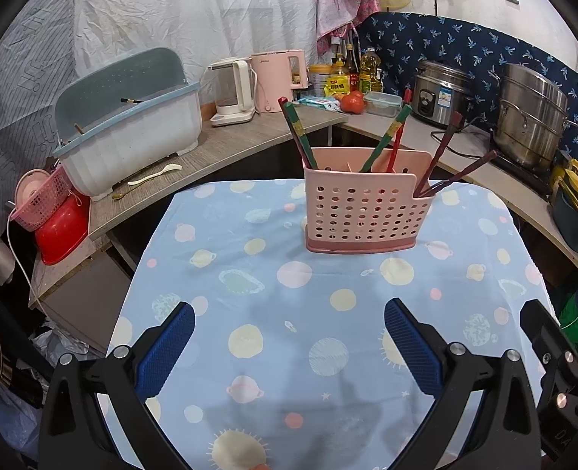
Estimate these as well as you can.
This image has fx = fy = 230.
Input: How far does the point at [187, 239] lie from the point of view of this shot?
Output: About 39 cm
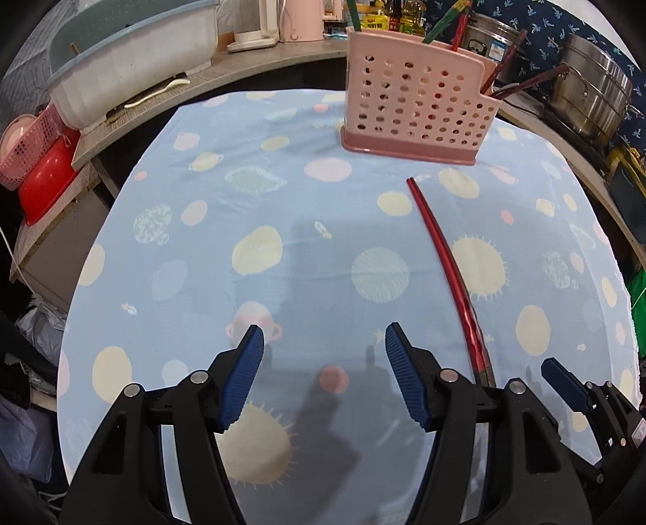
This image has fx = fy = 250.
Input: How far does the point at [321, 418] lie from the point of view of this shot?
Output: About 14 cm
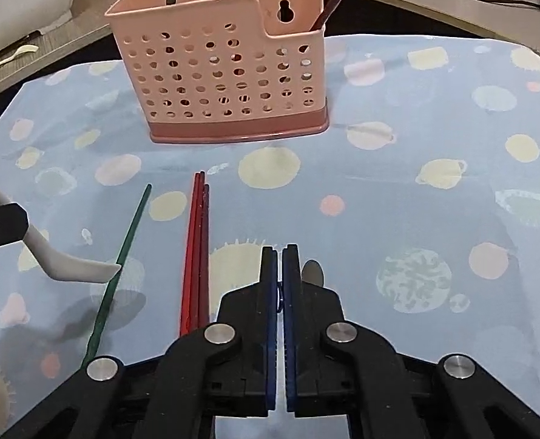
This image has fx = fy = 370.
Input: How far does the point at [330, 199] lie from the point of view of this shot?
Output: About 30 cm
